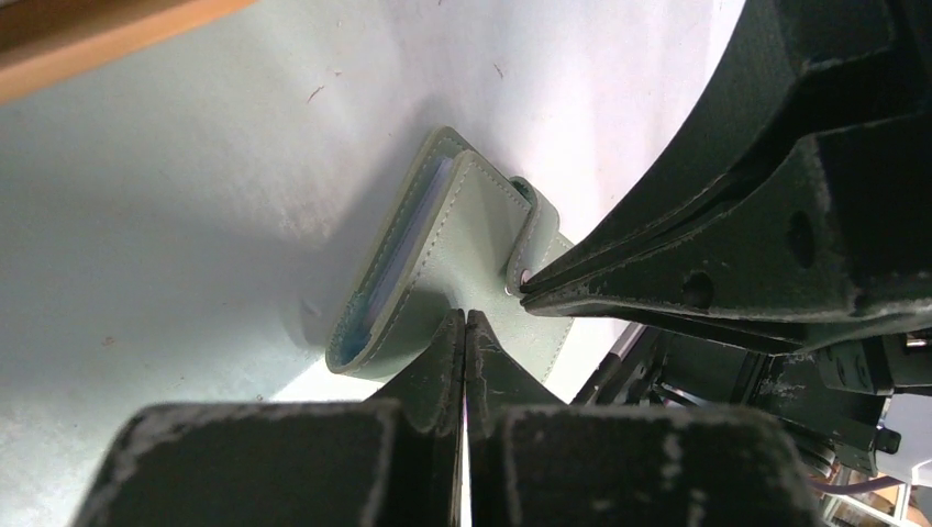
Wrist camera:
fingertip-to-soft grey-green card holder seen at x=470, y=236 distance (centimetres): 2.7
